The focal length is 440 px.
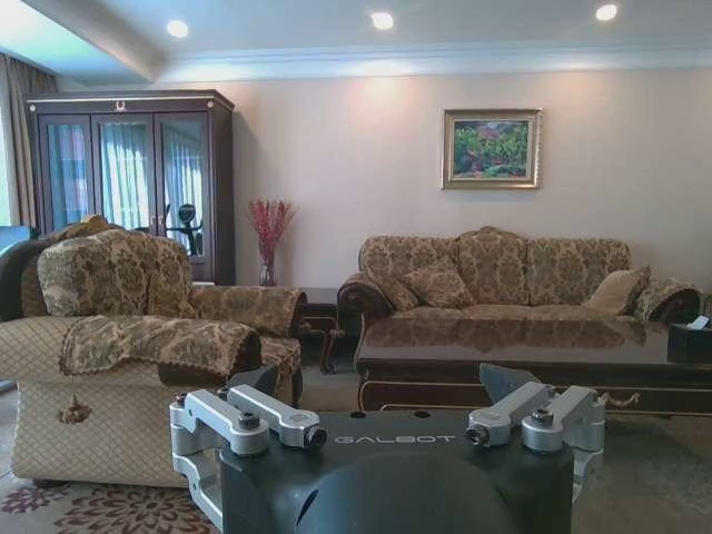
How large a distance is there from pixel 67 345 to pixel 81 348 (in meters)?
0.058

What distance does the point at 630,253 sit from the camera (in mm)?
3421

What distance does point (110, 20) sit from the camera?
3210mm

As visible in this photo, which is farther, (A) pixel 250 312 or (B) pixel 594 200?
(B) pixel 594 200

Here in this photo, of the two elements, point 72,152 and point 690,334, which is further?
point 72,152

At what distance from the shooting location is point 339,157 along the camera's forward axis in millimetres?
3865

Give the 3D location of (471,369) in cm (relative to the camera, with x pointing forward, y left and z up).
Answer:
(173.7, -44.8, -38.3)

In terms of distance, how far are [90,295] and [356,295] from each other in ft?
5.470

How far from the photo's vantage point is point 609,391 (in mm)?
1708

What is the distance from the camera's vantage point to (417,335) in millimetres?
2148

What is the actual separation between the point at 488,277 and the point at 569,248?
67.0 cm

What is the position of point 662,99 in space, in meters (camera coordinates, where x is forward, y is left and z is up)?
(3.615, -2.533, 1.446)

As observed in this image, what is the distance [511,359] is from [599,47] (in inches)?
127.73

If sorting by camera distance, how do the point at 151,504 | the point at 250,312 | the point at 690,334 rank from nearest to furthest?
the point at 151,504
the point at 690,334
the point at 250,312

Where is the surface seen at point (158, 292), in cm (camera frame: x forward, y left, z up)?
(209.1, 95.4, -9.0)

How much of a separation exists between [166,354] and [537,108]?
3.519 meters

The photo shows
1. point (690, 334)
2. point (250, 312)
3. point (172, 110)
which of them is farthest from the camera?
point (172, 110)

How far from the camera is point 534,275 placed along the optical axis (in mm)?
3490

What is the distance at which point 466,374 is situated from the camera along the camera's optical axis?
1743 millimetres

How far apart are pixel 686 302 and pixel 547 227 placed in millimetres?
1232

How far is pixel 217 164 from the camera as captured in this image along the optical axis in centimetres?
357.5

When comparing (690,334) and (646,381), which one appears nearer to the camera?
(646,381)

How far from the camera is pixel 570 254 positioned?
3.449 meters
